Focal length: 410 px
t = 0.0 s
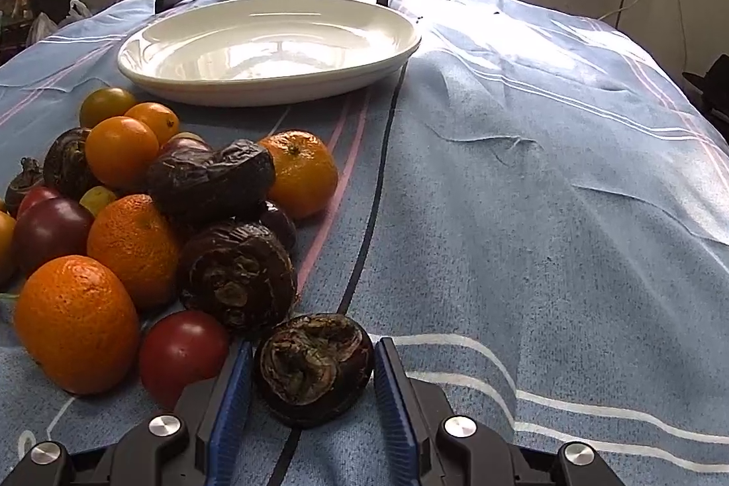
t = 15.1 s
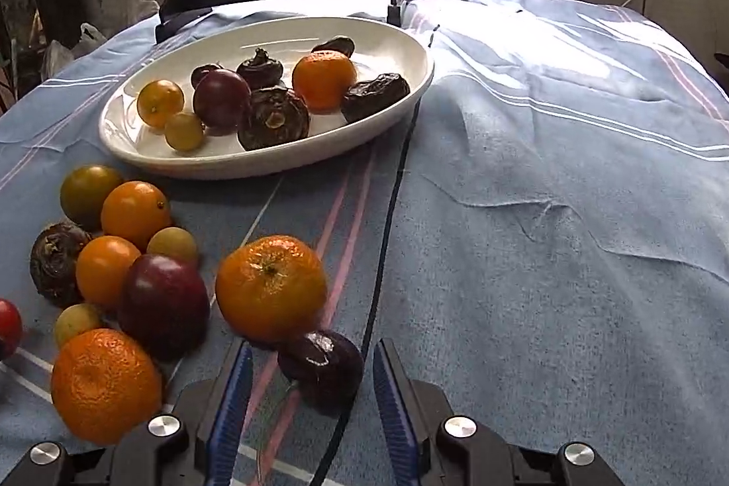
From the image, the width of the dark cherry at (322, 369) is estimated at 2.3 centimeters.
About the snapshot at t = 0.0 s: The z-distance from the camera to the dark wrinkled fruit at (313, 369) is 10.8 centimeters.
